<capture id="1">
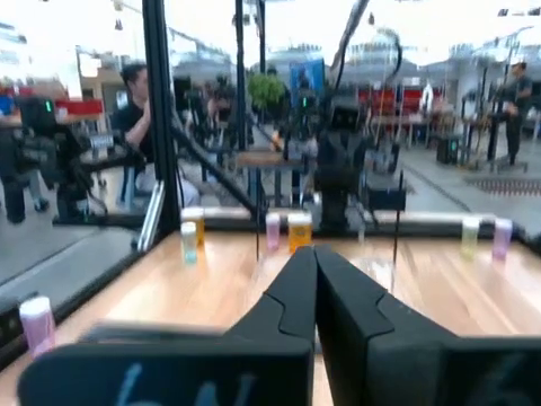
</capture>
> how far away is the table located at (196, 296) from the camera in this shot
approximately 0.51 meters
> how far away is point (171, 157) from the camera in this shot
approximately 0.76 meters
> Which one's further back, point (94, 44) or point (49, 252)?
point (94, 44)
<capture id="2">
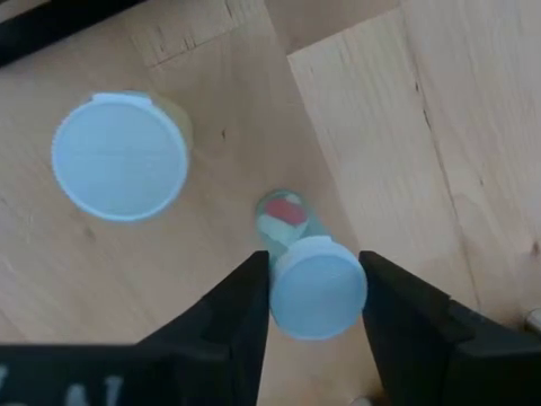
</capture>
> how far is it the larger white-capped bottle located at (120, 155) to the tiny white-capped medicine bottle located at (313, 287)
approximately 0.05 meters
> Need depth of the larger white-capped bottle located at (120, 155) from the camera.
approximately 0.07 meters
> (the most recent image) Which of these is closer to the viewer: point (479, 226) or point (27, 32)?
point (27, 32)
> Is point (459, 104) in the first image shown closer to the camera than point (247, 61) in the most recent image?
no
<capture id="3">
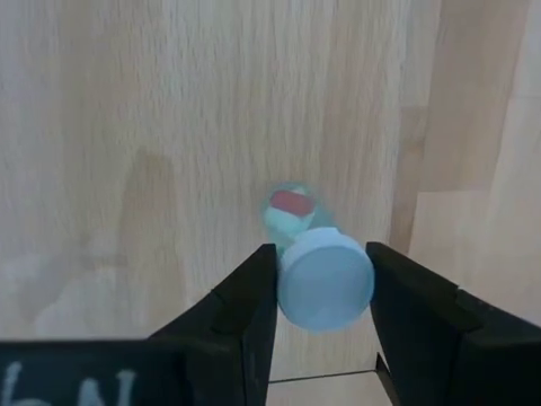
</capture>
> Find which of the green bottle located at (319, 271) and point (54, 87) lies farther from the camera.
point (54, 87)
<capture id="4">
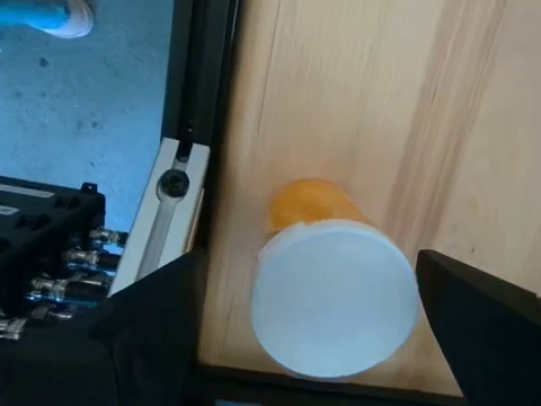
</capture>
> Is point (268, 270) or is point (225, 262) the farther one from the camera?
point (225, 262)
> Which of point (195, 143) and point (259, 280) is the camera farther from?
point (195, 143)
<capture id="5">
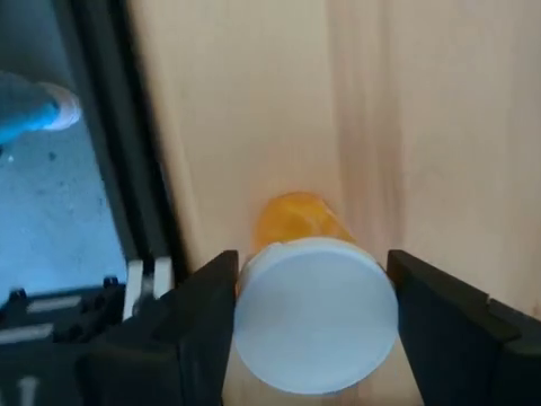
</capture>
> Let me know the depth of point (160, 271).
approximately 0.16 meters
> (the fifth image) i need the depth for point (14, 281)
approximately 1.07 meters
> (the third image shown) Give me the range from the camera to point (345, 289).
approximately 0.09 meters
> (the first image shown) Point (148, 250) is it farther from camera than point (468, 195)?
no
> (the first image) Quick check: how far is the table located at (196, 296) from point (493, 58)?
approximately 4.83 meters
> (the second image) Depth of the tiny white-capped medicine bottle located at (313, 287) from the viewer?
approximately 0.09 meters
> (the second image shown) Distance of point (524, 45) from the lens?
approximately 0.14 meters
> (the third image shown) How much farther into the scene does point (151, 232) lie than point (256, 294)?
approximately 0.07 meters
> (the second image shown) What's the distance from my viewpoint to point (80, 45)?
approximately 0.12 meters
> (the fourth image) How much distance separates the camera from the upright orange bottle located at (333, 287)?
approximately 0.09 meters
